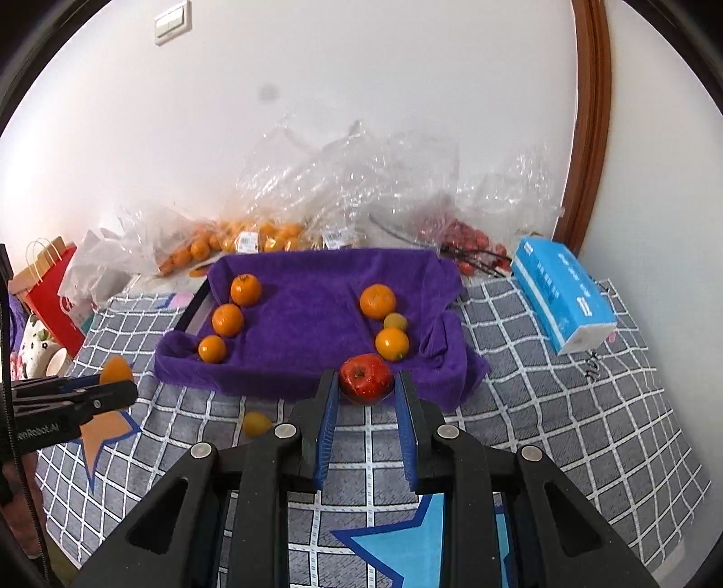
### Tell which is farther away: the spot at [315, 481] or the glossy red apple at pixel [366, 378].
The glossy red apple at pixel [366, 378]

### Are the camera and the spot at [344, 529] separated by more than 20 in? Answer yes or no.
No

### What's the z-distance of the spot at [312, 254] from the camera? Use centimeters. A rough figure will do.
Roughly 39 cm

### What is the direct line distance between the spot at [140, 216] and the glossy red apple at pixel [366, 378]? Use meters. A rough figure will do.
Roughly 0.45 m

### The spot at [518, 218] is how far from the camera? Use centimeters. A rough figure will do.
Roughly 41 cm

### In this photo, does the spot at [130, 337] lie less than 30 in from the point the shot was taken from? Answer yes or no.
Yes

